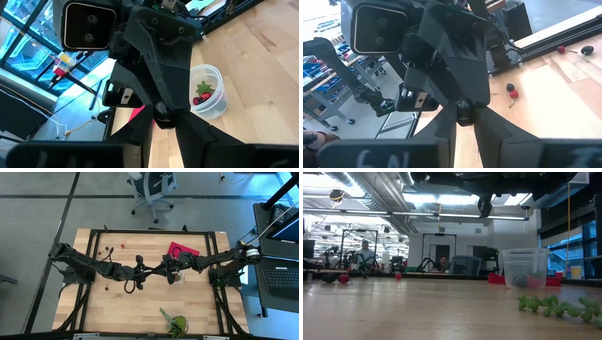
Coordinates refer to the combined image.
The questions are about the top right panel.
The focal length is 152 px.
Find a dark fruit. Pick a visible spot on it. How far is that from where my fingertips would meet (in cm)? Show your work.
Where the fingertips would meet: pixel (467, 109), depth ≈ 10.9 cm
Dark fruit: pixel (464, 111), depth ≈ 10.2 cm
Ahead = object depth − fingertip depth = 10.2 − 10.9 = -0.7 cm
Right of the fingertips ≈ -0.3 cm
Down from the fingertips ≈ 0.0 cm
Straight-line distance = √(ahead² + right² + down²) = √((-0.7)² + (-0.3)² + 0.0²) = 0.8 cm
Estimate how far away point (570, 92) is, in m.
0.350
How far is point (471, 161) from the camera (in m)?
0.335
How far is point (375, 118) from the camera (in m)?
2.582
